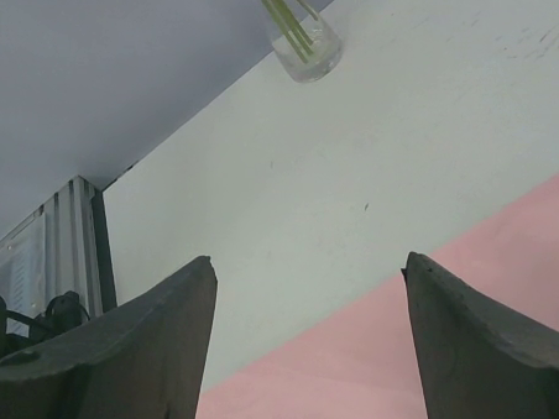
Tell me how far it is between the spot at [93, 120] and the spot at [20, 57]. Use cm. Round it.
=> 11 centimetres.
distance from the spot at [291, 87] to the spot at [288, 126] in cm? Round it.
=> 6 centimetres.
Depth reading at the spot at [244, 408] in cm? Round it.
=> 36 centimetres.
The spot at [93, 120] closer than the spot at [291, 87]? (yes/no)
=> No.
